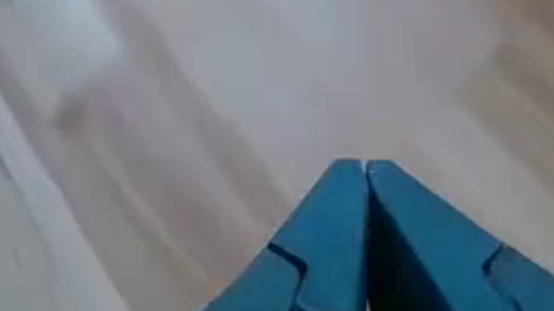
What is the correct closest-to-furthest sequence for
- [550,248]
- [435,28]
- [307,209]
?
[307,209] → [550,248] → [435,28]

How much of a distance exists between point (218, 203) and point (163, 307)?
0.03 metres

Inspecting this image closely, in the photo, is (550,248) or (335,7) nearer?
(550,248)

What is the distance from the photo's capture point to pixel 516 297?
66 mm

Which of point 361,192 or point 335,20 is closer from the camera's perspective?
point 361,192

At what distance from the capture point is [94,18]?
0.24m

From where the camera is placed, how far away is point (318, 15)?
21.0cm

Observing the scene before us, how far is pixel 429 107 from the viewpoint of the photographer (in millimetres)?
191

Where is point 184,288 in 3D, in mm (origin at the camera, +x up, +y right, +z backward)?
(-37, -26, -202)

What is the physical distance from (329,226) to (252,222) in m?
0.12

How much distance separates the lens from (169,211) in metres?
0.21

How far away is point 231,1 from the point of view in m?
0.22

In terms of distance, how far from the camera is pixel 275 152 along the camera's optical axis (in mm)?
203

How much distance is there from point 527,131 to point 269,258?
0.13 m

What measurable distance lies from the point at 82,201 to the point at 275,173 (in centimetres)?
6.4

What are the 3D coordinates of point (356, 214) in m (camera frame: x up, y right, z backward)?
(-0.007, 0.010, -0.085)

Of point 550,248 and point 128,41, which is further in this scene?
point 128,41

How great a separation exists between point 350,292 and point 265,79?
5.83 inches

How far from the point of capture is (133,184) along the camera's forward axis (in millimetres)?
217

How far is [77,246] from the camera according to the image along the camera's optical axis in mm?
218

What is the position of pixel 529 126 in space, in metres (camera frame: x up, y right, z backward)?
(0.008, 0.066, -0.180)

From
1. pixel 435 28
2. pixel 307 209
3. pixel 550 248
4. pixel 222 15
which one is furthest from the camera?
pixel 222 15

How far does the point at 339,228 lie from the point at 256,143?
0.13 m
